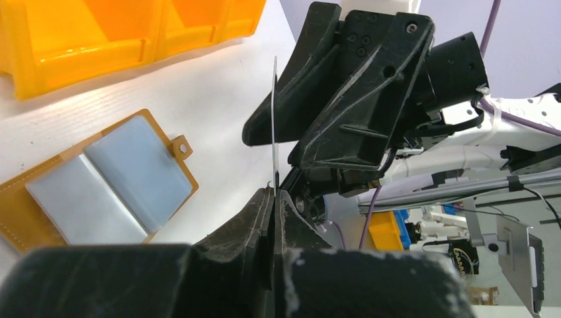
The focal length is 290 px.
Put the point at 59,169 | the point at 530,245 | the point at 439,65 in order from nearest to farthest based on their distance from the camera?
the point at 59,169 → the point at 439,65 → the point at 530,245

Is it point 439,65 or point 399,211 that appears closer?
point 439,65

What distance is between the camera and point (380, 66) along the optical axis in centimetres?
17.3

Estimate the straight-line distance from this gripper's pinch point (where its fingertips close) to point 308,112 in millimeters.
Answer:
73

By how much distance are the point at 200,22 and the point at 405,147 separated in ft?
0.948

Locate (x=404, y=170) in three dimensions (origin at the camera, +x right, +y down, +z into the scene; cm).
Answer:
(19.8, 1.3, 47.2)

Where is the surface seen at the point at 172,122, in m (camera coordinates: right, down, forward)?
(-0.125, -0.044, 0.322)

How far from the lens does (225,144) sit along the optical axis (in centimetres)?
39.8

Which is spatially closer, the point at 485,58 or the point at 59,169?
the point at 59,169

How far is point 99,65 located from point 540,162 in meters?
0.533

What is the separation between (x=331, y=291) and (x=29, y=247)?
240 mm

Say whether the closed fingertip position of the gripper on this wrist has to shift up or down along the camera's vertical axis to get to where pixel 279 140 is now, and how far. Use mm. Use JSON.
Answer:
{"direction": "up", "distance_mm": 31}

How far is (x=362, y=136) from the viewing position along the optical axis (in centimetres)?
19.2

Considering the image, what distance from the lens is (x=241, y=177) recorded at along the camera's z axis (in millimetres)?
409

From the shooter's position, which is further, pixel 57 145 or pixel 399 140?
pixel 399 140

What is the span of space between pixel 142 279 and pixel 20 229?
0.735 ft

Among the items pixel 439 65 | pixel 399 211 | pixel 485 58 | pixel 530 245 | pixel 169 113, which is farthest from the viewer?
pixel 399 211

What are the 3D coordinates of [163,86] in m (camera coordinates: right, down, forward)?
(-0.136, -0.086, 0.323)

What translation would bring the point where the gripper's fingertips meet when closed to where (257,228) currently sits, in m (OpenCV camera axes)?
(-0.004, 0.004, -0.059)

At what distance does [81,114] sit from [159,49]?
93mm

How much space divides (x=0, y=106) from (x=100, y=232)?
0.110m

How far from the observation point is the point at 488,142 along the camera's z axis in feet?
1.198

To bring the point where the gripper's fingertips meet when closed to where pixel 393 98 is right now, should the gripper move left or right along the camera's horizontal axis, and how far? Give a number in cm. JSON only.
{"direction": "right", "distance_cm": 7.6}

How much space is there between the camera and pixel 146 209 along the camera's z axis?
26.3 cm

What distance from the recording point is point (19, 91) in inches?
7.14

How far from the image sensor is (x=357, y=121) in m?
0.183

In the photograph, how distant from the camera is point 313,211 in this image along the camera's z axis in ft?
1.905
